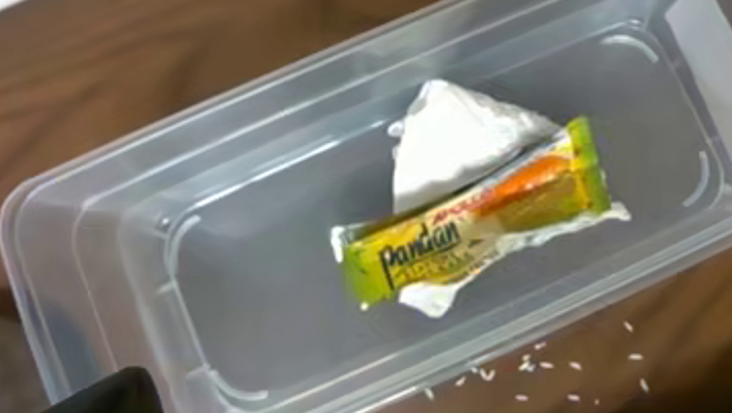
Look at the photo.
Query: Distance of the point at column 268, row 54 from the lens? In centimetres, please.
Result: 37.8 centimetres
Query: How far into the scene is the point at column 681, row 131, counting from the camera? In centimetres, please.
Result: 33.6 centimetres
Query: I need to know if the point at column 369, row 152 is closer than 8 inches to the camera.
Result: no
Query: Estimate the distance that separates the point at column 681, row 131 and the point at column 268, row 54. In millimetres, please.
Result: 231 millimetres
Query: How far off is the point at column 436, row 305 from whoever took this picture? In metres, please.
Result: 0.327 metres
